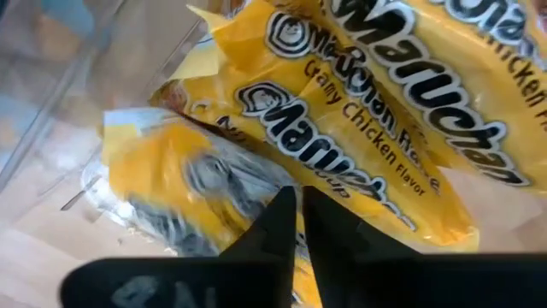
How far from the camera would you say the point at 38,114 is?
180 mm
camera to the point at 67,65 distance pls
165 mm
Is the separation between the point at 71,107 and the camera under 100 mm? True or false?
false
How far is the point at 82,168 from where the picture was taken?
200 mm
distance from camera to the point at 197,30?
157 mm
